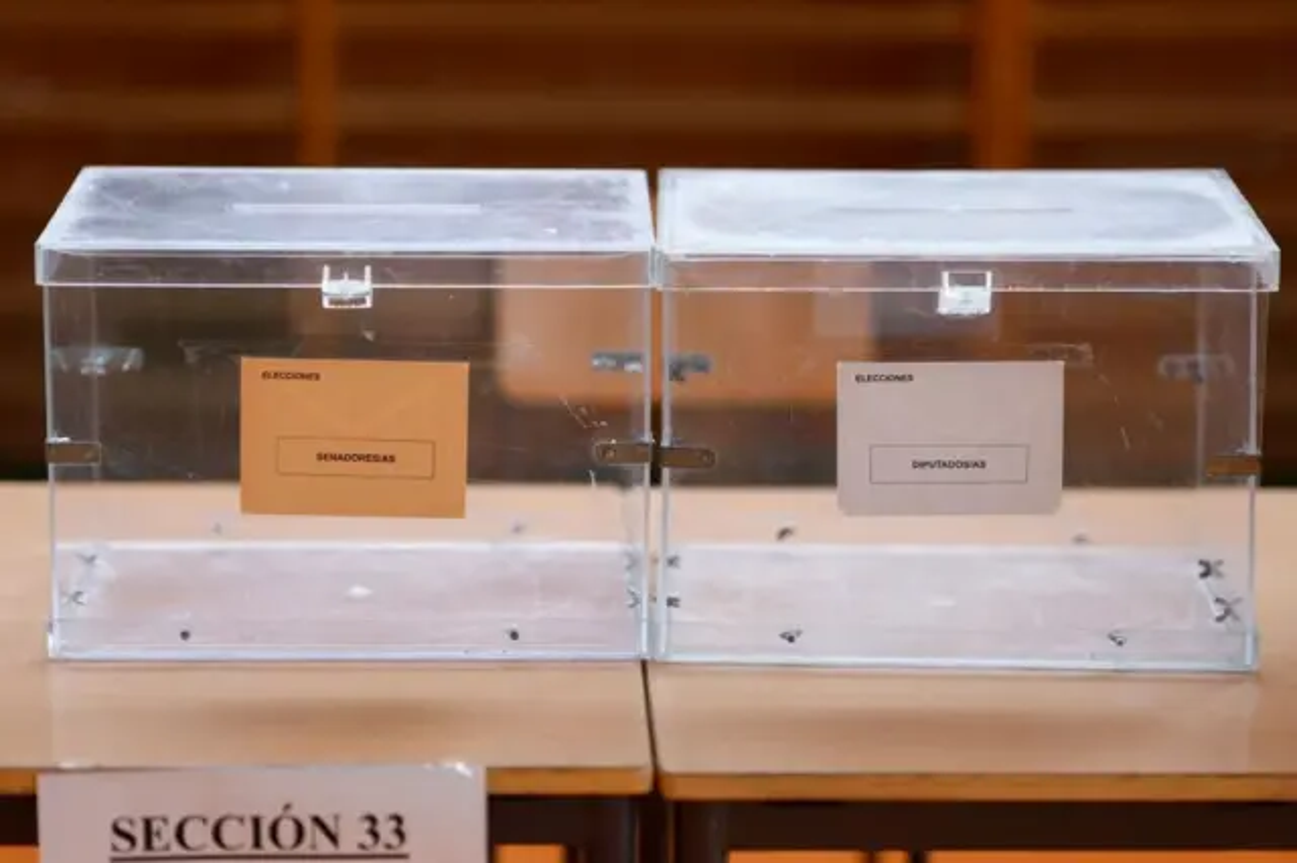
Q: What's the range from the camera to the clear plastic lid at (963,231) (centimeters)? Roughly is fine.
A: 246 centimeters
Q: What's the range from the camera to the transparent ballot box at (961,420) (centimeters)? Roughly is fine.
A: 239 centimeters
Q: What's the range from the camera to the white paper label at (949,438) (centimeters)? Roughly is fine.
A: 239 centimeters
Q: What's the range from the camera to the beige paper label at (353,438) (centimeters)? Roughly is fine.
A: 237 centimeters
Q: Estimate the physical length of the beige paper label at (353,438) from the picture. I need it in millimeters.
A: 168 millimeters
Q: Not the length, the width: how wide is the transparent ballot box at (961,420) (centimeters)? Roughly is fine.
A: 46 centimeters
